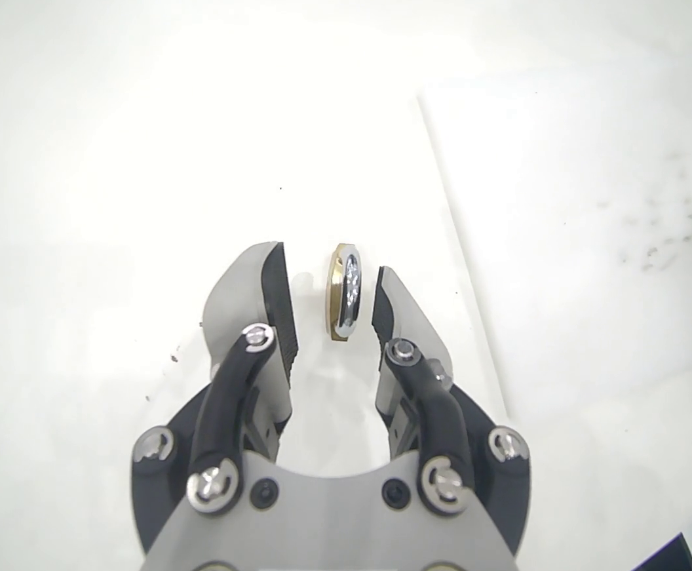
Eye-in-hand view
Estimate depth: pixel x=426, y=40.
Answer: 18.3 cm
For this image, determine the depth of pixel x=440, y=169.
Answer: 17.9 cm
Measure how far pixel x=426, y=40 and pixel x=656, y=91 are from each other.
Answer: 16.2 cm
Which sits closer to the camera, pixel x=656, y=91 or pixel x=8, y=457, in this frame?
Answer: Pixel x=8, y=457
Find the distance between pixel x=492, y=229 and the camera.
Answer: 18.0 cm
Compute the depth of pixel x=631, y=517 in camera coordinates.
Answer: 18.1 cm
